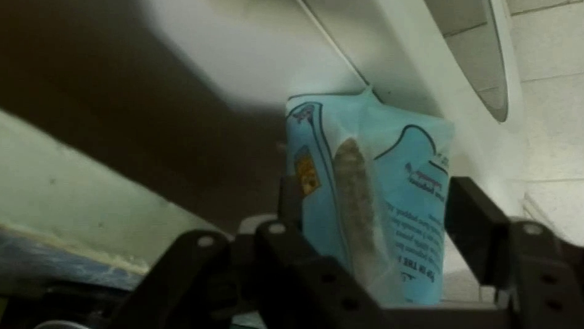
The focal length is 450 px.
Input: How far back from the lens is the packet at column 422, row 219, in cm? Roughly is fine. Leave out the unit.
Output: 21
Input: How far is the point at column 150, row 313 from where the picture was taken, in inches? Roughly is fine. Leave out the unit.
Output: 4
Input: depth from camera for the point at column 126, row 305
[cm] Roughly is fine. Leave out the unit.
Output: 9
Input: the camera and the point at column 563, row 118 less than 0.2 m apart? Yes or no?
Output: No
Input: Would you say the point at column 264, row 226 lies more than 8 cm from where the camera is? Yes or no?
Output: Yes
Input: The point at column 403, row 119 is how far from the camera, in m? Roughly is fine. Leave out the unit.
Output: 0.18
